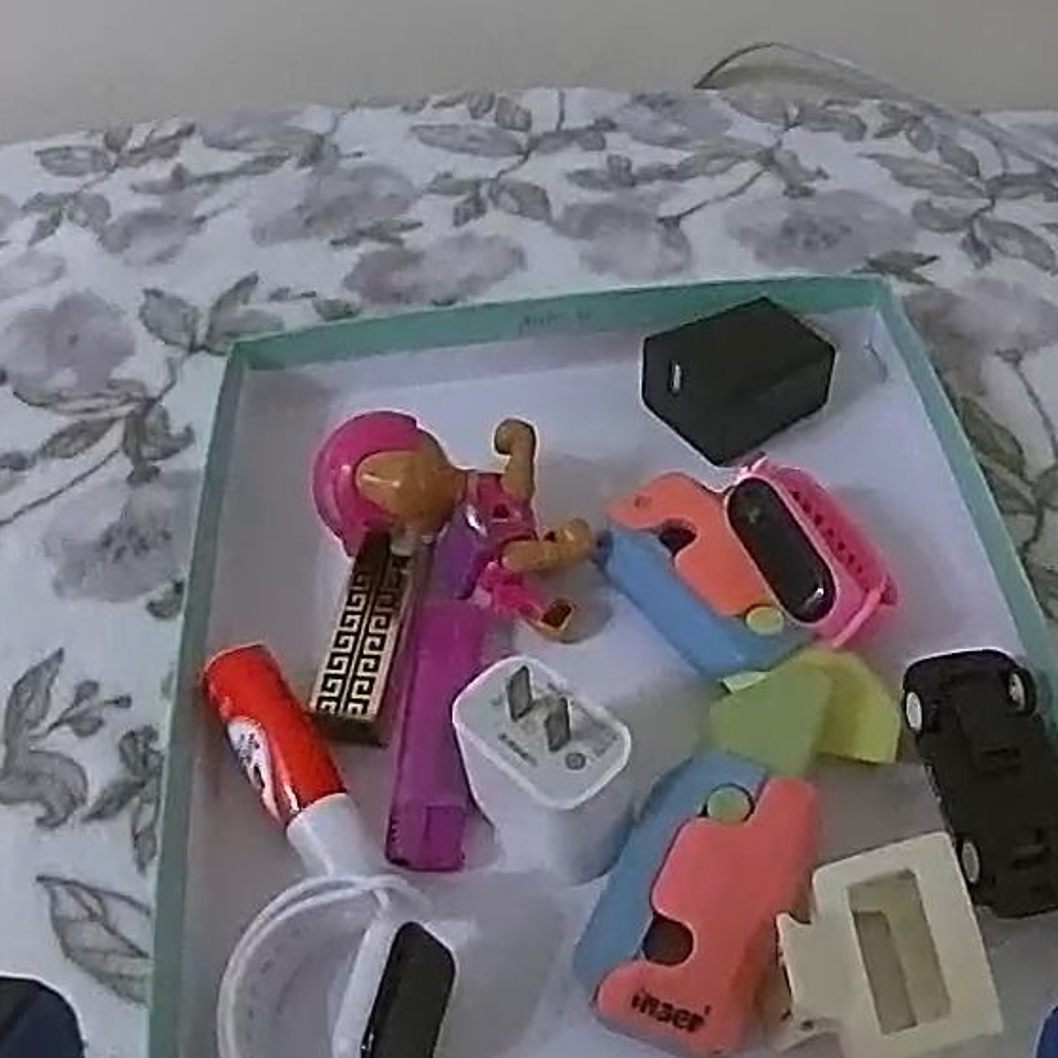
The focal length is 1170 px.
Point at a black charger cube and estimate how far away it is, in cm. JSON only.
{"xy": [733, 377], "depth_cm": 36.3}
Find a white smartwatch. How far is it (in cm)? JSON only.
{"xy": [396, 975], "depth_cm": 25.0}
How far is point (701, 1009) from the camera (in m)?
0.249
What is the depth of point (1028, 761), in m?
0.279
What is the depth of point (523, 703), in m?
0.276
